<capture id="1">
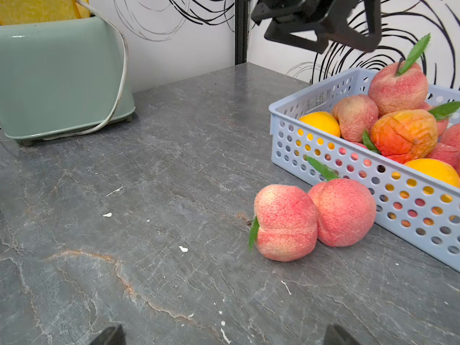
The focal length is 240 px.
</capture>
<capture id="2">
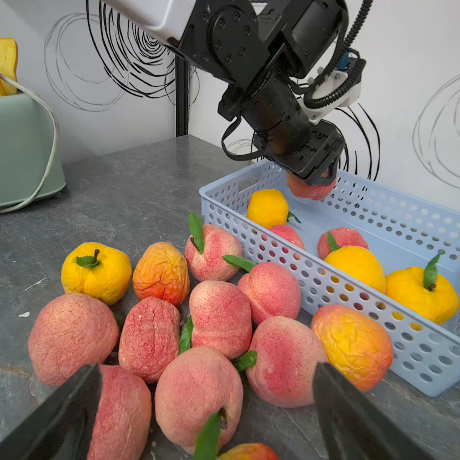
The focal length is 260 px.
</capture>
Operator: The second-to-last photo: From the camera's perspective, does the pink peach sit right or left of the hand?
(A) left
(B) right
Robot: B
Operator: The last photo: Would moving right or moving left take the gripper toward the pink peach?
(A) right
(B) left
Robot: B
